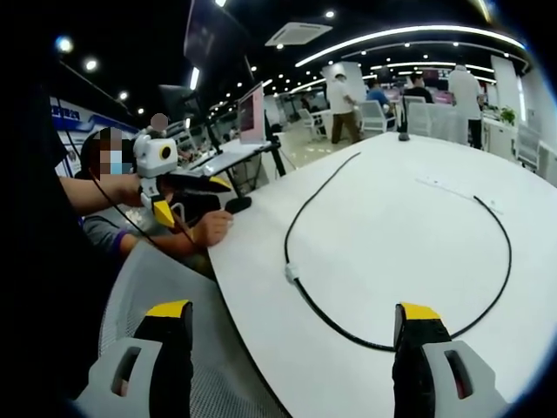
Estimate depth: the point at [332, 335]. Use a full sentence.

The camera sees the point at [332, 335] at a depth of 20.0 centimetres.

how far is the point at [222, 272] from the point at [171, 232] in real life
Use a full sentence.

The distance of the point at [171, 232] from the point at [222, 272] is about 43.2 centimetres.

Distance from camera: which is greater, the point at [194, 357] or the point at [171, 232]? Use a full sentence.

Comparing the point at [171, 232] and the point at [194, 357], the more distant object is the point at [171, 232].

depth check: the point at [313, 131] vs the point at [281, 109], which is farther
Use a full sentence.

Ranking the point at [313, 131] and the point at [281, 109] by depth, the farther comes out as the point at [281, 109].

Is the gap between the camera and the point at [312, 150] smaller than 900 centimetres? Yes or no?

yes

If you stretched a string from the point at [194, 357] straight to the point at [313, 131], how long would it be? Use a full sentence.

Between the point at [194, 357] and the point at [313, 131], the distance is 478.6 centimetres.

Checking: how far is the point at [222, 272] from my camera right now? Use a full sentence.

The point at [222, 272] sits 36.3 centimetres from the camera.

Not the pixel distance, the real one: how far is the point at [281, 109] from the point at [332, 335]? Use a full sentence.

As the crow flies, the point at [281, 109] to the point at [332, 335] is 617.0 centimetres.

